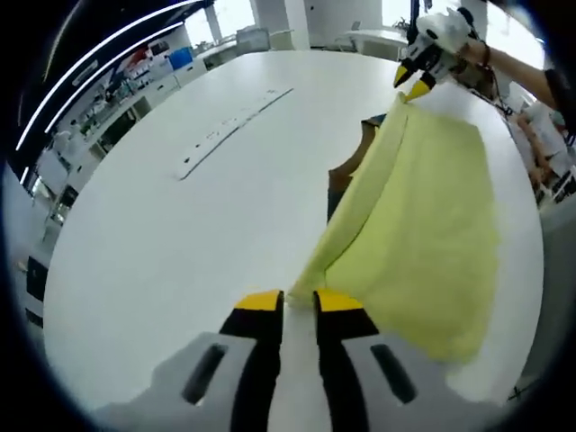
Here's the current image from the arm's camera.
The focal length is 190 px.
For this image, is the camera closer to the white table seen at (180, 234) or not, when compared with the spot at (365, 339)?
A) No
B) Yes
A
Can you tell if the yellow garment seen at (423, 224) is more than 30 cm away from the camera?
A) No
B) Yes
A
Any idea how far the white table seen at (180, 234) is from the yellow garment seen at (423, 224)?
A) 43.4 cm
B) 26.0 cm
B
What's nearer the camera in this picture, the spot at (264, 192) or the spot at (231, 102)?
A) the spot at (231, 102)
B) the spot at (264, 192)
B
